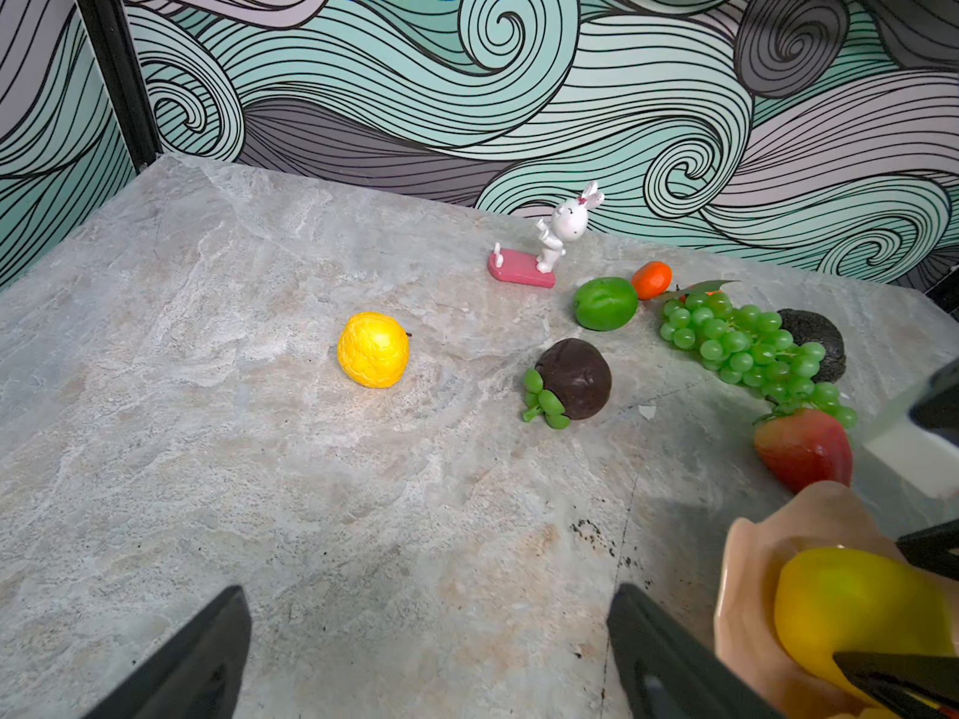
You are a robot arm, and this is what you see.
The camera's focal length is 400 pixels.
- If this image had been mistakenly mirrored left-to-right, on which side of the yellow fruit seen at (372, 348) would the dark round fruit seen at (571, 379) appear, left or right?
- left
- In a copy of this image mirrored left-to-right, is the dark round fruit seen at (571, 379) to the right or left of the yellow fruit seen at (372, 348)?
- left
